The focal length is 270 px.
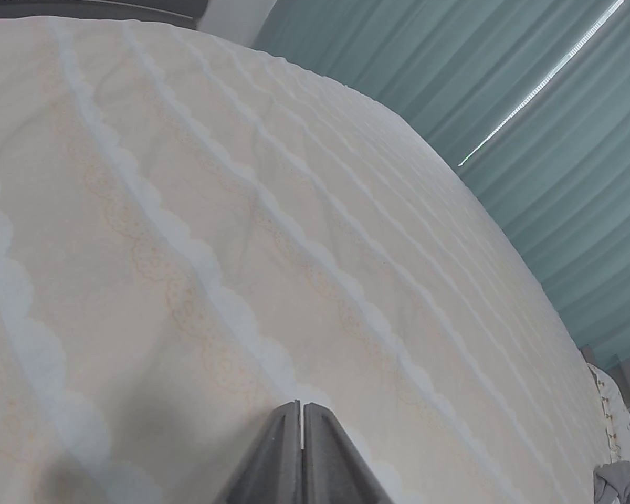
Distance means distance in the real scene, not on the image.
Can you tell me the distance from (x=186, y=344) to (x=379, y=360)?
11.3 cm

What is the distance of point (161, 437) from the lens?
7.3 cm

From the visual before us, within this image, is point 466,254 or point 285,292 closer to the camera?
point 285,292

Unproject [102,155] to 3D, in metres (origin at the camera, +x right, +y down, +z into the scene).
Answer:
(-0.123, -0.059, 0.129)

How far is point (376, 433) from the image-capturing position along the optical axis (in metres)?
0.126

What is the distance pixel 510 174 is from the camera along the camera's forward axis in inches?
45.54

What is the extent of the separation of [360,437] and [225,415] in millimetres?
71

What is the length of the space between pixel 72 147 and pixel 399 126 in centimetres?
92.4

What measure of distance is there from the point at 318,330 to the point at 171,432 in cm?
8.9

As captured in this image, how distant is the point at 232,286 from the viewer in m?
0.130

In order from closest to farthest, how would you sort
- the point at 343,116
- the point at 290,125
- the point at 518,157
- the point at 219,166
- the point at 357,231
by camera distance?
the point at 219,166 → the point at 357,231 → the point at 290,125 → the point at 343,116 → the point at 518,157

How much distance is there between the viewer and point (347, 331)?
158 mm

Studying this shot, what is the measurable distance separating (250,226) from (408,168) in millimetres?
433

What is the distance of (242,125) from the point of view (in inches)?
9.50

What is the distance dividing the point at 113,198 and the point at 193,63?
0.240m

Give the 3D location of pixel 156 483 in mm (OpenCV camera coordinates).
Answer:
(-52, 76, 63)

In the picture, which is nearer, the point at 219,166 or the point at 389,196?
the point at 219,166

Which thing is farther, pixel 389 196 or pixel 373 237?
pixel 389 196

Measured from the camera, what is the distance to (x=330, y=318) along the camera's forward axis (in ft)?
0.512

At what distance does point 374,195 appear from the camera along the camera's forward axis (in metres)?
0.312

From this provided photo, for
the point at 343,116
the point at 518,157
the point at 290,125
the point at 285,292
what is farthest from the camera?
the point at 518,157

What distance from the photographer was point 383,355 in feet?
0.538

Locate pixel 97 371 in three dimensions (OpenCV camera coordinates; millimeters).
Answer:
(-75, 41, 72)
